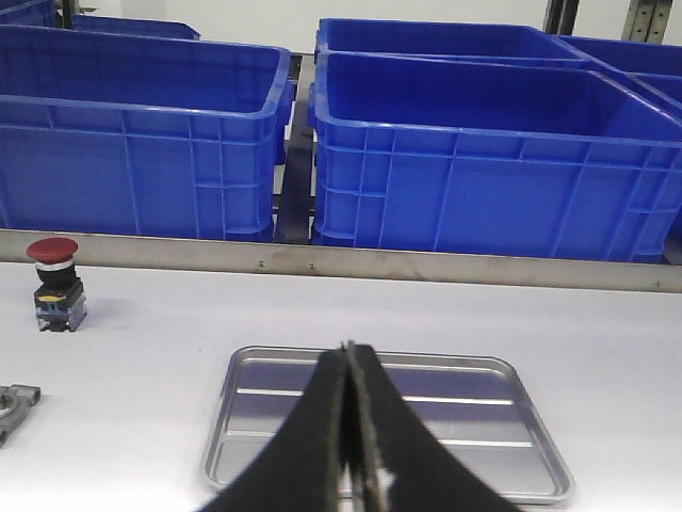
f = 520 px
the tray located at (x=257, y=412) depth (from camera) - 38.8 cm
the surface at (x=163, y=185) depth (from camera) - 55.5 cm
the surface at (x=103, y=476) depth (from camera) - 33.0 cm
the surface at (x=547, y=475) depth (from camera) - 35.5 cm
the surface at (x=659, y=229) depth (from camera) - 59.2 cm
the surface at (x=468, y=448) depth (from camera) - 37.2 cm
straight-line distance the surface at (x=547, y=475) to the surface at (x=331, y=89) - 61.5 cm
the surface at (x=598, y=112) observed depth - 77.0 cm
